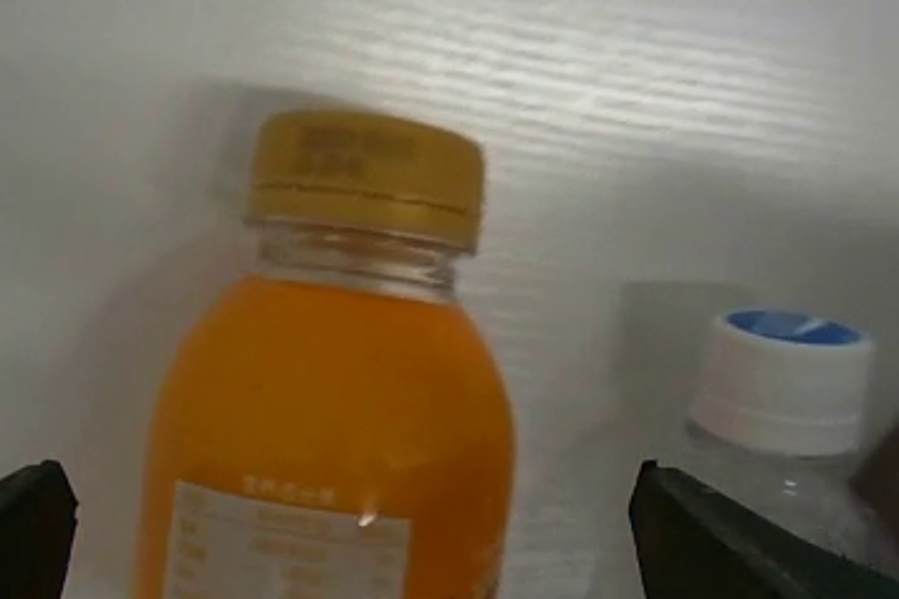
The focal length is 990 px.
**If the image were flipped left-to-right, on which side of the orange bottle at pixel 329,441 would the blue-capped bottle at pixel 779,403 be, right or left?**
Left.

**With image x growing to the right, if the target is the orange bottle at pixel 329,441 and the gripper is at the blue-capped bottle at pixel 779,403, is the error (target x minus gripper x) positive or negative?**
Negative.

